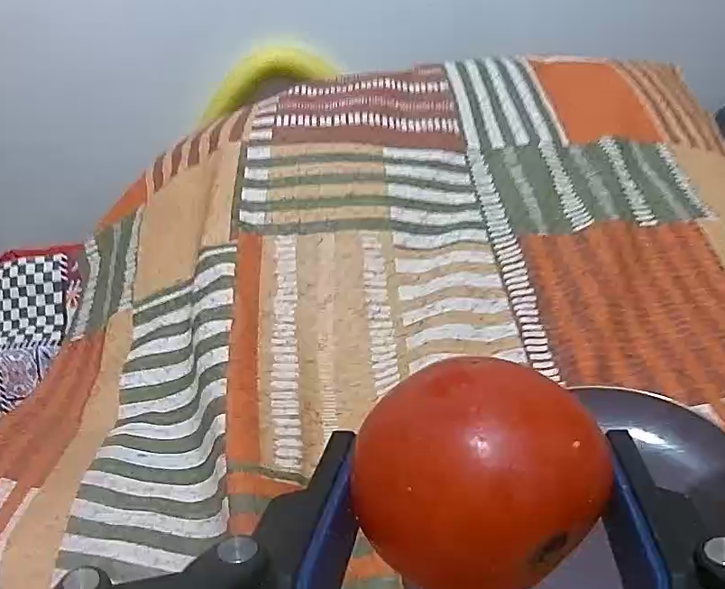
- depth of point [661, 106]
(in inches)
- 21.3 inches
- Need to know if point [274, 282] is further from the camera than point [365, 60]. Write 1 for yes and 0 for no.
- 0
- Estimate how far from the lens point [474, 106] is. (in inches)
- 21.1 inches
